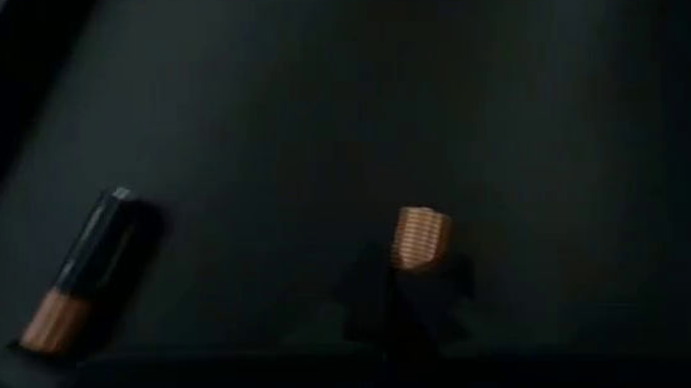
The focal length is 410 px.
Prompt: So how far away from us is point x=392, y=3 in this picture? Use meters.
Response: About 0.102 m.

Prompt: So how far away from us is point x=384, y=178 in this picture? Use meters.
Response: About 0.093 m.

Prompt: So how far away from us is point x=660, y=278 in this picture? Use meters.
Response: About 0.080 m.

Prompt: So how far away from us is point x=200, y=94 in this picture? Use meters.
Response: About 0.105 m.

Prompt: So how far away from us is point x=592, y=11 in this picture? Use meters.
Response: About 0.093 m.

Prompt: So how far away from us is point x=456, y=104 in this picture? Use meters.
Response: About 0.094 m.

